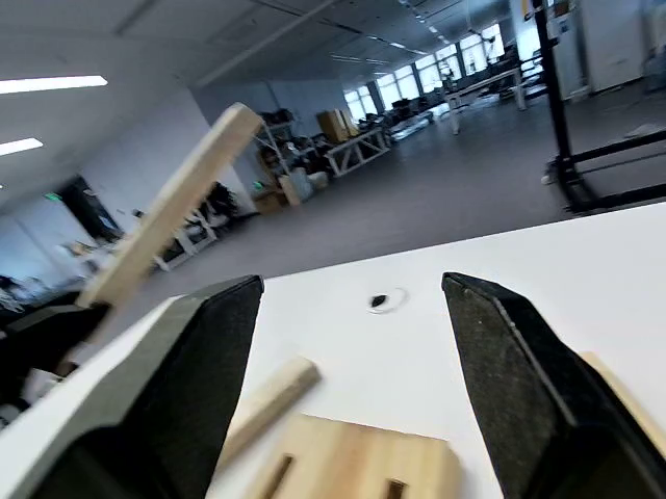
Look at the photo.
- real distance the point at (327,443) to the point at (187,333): 7.8 inches
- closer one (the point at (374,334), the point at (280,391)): The point at (280,391)
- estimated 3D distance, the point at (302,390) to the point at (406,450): 5.7 inches
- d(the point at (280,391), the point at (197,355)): 10.3 inches
